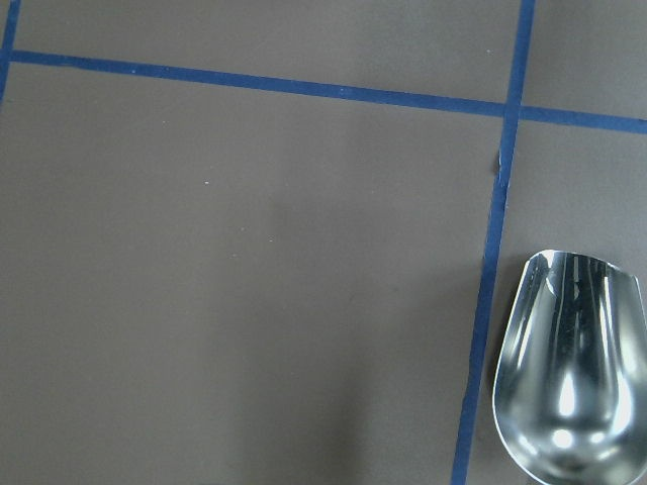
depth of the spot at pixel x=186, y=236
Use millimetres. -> 353
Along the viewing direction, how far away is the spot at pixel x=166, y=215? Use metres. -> 0.356
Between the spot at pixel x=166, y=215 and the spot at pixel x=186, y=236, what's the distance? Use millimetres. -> 23
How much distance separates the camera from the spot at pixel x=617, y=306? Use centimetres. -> 30.6
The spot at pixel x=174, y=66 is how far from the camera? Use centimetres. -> 36.1
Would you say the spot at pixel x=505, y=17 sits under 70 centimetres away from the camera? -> yes
